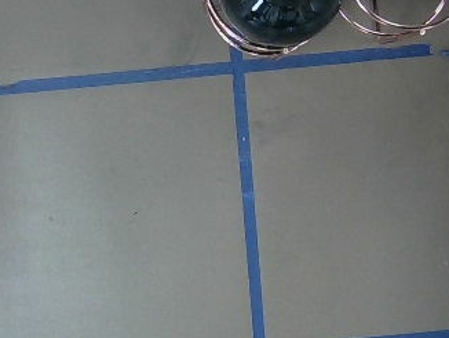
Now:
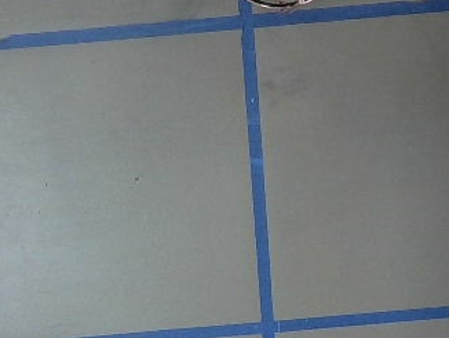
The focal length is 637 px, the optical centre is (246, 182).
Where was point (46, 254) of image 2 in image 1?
[50, 285]
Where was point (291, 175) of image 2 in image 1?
[280, 208]
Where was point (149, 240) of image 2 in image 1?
[147, 271]
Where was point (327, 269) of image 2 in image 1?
[315, 297]
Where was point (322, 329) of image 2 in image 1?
out of view
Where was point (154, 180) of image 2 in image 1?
[153, 213]
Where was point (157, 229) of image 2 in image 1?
[155, 260]
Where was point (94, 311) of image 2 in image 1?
out of view
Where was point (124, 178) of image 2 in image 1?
[124, 212]
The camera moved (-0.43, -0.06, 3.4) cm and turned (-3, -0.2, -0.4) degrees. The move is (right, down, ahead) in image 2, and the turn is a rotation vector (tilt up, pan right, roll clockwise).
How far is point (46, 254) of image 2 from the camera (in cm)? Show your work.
Match in image 1: (50, 285)
Lens distortion: small
Corrected for the turn = (50, 285) rotated by (3, 0.2, 0.4) degrees = (53, 250)
Shift in x = 53 - 46 = 7 px, too small to triangulate
Estimated depth: about 49.8 cm
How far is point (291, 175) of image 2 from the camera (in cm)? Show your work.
Match in image 1: (280, 208)
Lens distortion: small
Corrected for the turn = (280, 208) rotated by (3, 0.2, 0.4) degrees = (282, 175)
Shift in x = 282 - 291 = -9 px, too small to triangulate
Estimated depth: about 48.9 cm
